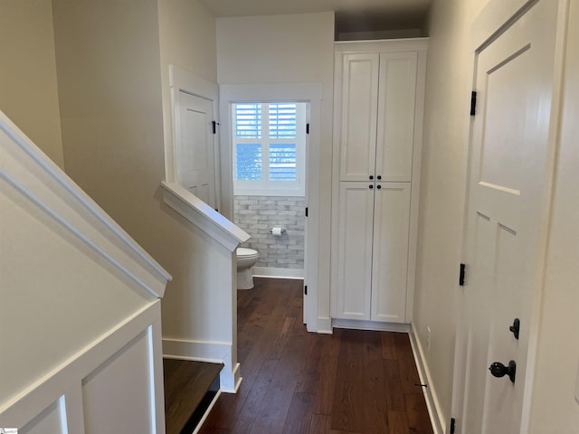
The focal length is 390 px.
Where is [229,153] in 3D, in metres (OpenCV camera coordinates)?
(-0.51, -0.54, 3.33)

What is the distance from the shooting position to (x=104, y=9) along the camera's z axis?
2387mm

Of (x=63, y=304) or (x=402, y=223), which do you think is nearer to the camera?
(x=63, y=304)

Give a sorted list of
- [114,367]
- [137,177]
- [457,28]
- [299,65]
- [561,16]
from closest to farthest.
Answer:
[561,16] < [114,367] < [457,28] < [137,177] < [299,65]

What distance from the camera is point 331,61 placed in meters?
3.10

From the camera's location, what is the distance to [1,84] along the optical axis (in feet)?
7.06

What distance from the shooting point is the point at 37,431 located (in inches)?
35.6

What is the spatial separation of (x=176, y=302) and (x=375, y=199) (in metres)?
1.74

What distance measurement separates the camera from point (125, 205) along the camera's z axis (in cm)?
255

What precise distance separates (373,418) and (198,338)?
1.19 metres

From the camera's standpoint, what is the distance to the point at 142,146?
2482 mm

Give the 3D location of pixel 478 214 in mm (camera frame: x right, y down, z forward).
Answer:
(763, -9, 1595)

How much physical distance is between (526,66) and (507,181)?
35 centimetres

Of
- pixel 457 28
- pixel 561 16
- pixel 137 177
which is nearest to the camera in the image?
pixel 561 16

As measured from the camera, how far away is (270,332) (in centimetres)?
343

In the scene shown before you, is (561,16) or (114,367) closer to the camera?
(561,16)

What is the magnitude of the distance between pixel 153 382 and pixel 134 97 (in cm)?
174

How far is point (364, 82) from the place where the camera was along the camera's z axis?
10.2 ft

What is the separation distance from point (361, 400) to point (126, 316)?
1788mm

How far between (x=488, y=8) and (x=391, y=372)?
91.3 inches

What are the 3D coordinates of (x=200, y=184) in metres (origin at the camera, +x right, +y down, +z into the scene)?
(-0.67, -0.24, 2.98)

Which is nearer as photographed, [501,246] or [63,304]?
[63,304]

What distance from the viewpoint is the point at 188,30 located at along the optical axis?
8.84 feet
